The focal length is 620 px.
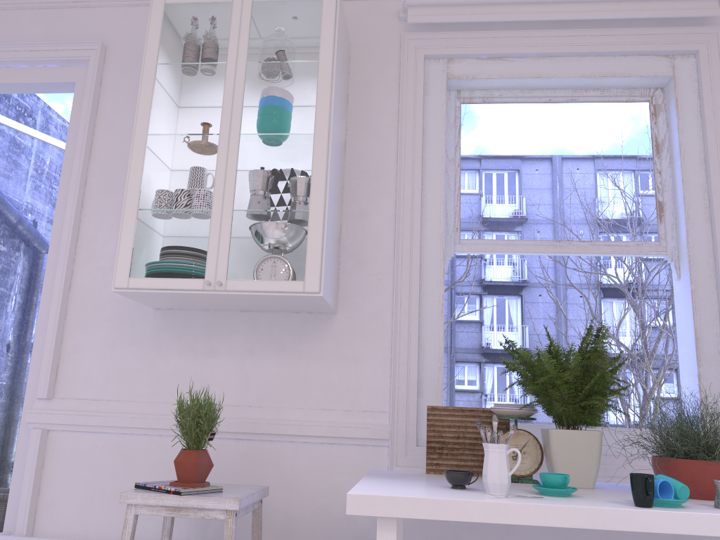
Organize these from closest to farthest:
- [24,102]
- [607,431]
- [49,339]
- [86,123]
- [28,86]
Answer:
[607,431], [49,339], [86,123], [28,86], [24,102]

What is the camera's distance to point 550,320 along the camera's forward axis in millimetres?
5886

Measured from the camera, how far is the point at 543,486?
5.77 feet

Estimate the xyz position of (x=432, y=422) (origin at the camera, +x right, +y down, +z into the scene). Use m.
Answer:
(0.26, 0.55, 2.24)

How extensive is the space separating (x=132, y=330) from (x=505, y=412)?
165cm

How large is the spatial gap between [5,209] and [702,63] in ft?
12.3

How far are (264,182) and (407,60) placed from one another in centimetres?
101

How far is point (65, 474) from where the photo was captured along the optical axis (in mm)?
2639

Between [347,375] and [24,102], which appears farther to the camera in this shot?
[24,102]

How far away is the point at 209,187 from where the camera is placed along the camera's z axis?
96.5 inches

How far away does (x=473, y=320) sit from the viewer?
5.95 meters

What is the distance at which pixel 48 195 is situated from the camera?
388 cm

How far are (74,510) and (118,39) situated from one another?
2.22 metres

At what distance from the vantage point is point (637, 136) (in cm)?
290

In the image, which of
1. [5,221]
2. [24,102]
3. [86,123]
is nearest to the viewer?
[86,123]

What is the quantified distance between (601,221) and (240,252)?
1617mm

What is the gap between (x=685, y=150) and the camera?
274 centimetres

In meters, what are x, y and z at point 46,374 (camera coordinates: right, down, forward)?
(-1.37, 0.46, 2.73)

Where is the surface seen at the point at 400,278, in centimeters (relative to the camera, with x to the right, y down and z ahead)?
(17, 4, 269)

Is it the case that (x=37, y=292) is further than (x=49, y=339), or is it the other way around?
(x=37, y=292)

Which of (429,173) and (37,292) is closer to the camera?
(429,173)

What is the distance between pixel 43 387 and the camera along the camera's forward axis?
272cm

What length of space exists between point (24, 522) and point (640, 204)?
299 cm
